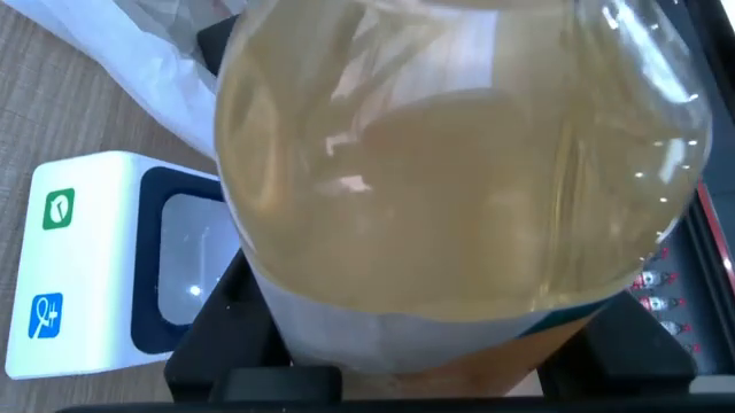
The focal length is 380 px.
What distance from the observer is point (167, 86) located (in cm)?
19.4

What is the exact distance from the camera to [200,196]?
226 mm

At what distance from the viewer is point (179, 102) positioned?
0.201m

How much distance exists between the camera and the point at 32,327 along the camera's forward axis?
0.166 m

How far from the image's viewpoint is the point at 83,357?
15.6 centimetres

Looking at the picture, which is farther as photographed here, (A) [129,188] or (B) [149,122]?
(B) [149,122]

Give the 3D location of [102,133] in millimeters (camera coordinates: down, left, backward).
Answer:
(-44, 160, -227)

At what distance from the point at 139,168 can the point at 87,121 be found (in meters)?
0.073

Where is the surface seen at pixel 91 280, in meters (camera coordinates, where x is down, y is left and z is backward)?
(0.033, 0.120, -0.164)

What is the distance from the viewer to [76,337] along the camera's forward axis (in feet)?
0.520

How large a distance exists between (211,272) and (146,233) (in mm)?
55

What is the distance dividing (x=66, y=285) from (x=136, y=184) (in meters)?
0.054

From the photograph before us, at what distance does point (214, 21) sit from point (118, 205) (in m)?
0.229

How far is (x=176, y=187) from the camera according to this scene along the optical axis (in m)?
0.201

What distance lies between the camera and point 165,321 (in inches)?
7.41

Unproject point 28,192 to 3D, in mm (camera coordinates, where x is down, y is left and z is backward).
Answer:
(-7, 173, -191)

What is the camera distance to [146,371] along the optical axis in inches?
8.10

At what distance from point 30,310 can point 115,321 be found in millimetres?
43

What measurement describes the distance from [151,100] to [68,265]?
91 mm

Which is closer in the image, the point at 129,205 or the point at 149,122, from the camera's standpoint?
the point at 129,205

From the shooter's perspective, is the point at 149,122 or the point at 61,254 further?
the point at 149,122
